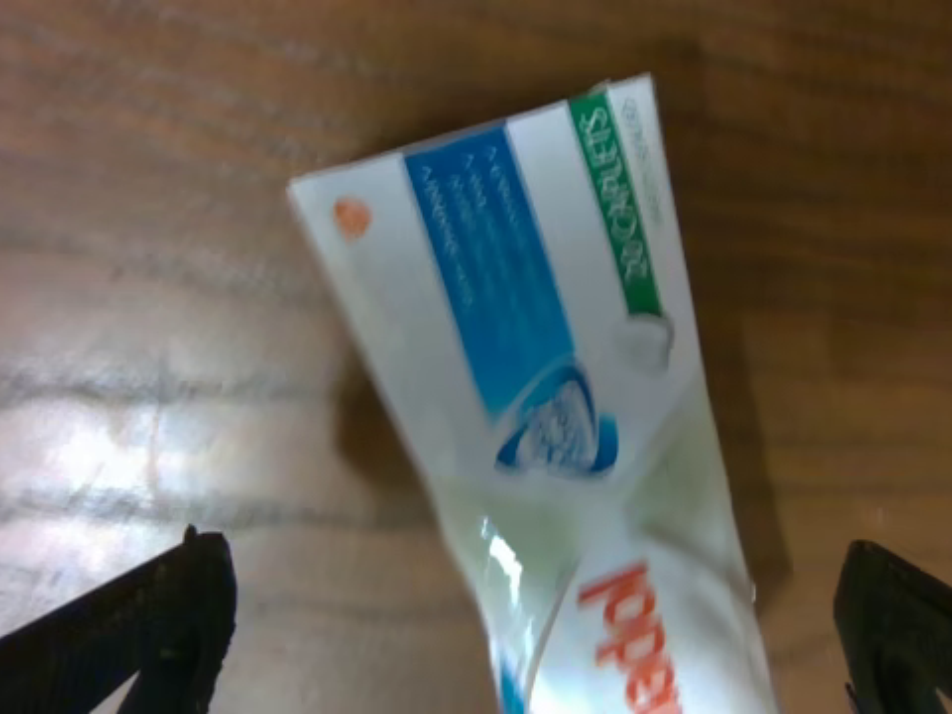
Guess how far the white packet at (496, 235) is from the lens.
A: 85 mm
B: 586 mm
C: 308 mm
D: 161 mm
A: 85 mm

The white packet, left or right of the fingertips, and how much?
left by 5 mm

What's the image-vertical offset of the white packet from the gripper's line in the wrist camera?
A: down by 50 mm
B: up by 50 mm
B: up by 50 mm

